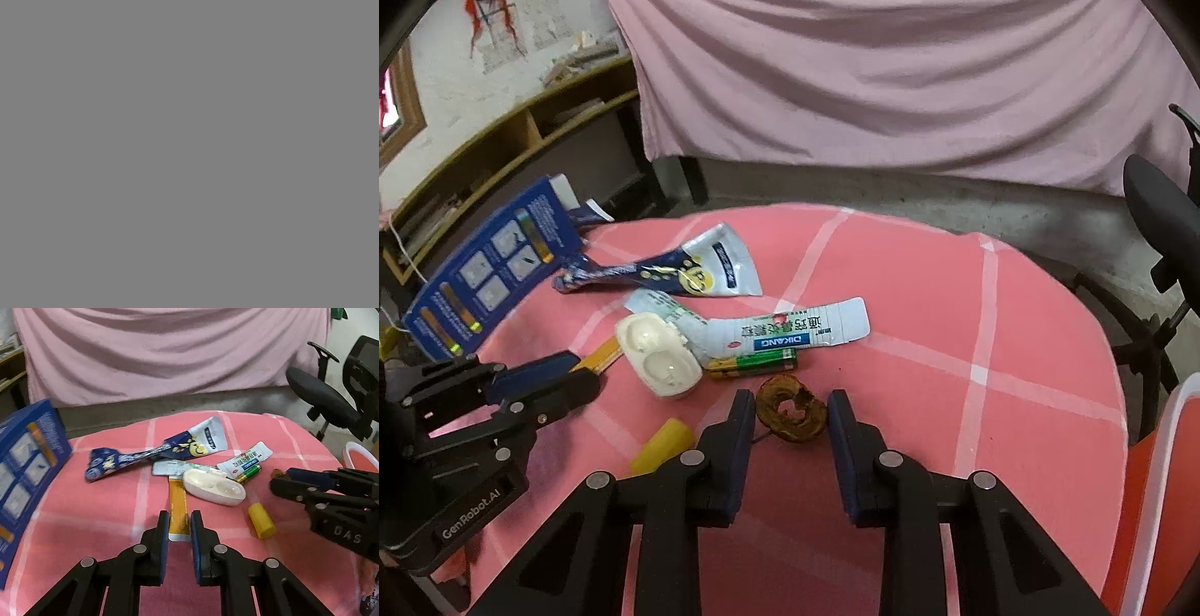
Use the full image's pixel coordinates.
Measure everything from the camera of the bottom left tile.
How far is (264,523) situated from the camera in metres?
0.119

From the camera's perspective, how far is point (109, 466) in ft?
0.437

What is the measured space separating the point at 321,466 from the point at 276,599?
0.733 feet

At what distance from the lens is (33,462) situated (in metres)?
0.109

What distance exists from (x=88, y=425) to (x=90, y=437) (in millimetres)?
988

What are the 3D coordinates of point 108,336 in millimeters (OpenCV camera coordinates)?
(-372, -616, 592)

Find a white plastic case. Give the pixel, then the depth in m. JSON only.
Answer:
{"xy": [213, 487], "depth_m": 0.144}

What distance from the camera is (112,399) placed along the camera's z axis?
82.2cm

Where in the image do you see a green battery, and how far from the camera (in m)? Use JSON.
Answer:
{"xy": [249, 473], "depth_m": 0.171}

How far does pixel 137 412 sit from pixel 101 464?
3.198 ft

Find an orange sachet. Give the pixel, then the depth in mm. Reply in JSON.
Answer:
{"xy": [178, 505], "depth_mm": 134}

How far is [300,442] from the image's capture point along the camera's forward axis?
8.96 inches

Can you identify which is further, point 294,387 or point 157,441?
point 294,387

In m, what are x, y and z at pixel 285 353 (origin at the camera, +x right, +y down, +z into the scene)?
(0.580, -0.654, 0.748)

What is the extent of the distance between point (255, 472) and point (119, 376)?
0.854m

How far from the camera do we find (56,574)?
7.5 cm

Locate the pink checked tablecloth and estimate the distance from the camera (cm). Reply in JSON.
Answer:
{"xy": [93, 535], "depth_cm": 10.5}

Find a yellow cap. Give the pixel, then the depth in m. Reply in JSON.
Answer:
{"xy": [261, 524], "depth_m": 0.119}

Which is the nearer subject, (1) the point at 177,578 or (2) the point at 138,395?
(1) the point at 177,578

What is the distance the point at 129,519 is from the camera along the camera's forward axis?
12.1 centimetres

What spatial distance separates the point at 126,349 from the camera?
0.665m

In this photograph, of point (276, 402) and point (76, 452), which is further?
point (276, 402)

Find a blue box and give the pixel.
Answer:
[6, 485]
